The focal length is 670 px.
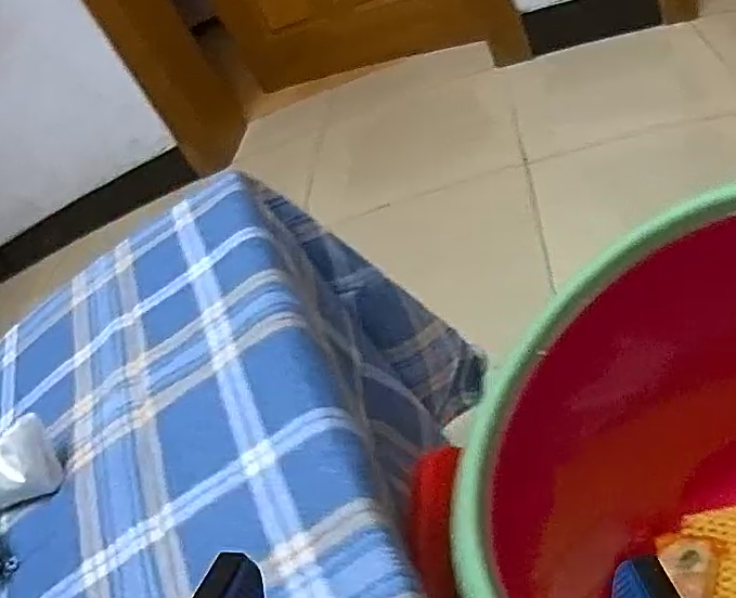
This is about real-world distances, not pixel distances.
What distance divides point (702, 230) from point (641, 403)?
0.10m

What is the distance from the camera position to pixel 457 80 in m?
1.66

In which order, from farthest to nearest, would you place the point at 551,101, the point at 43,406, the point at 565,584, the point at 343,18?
1. the point at 343,18
2. the point at 551,101
3. the point at 43,406
4. the point at 565,584

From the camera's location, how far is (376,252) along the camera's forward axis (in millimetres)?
1278

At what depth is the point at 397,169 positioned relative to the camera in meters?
1.46

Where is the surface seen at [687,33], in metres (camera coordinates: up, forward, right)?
(0.677, 1.415, 0.750)

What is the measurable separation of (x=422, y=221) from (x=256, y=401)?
104.8 centimetres

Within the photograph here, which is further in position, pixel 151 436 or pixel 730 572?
pixel 730 572

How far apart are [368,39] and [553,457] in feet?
5.93

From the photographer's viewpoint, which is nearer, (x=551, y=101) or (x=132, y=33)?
(x=551, y=101)

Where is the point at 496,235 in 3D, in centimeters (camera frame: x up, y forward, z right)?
(11.4, 116.2, 22.4)

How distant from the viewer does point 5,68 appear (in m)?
1.66

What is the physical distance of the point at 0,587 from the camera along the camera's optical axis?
0.854ft

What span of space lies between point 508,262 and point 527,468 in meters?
0.85

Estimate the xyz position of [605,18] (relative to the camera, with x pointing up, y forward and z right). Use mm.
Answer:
(719, 1503, 566)

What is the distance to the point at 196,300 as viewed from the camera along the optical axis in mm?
340

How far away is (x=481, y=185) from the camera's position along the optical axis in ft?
4.23

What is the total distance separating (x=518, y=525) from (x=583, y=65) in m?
1.45

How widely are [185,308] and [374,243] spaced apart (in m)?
0.97

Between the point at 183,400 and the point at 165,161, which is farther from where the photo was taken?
the point at 165,161

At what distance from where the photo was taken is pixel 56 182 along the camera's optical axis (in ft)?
6.37

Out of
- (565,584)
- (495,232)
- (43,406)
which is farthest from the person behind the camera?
(495,232)

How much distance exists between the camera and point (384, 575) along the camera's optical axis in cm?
18.4
